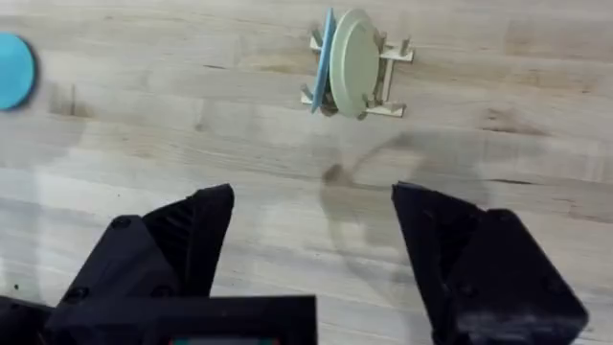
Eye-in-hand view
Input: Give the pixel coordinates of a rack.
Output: column 389, row 71
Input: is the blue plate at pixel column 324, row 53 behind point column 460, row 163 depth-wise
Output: No
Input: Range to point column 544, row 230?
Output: 414 mm
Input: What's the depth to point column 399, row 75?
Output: 437 mm
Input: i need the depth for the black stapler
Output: This photo doesn't show any black stapler.
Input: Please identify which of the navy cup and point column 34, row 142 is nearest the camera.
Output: I'd need a view that shows the navy cup, and this one doesn't.
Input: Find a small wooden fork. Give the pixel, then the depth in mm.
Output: I don't see any small wooden fork in this image.
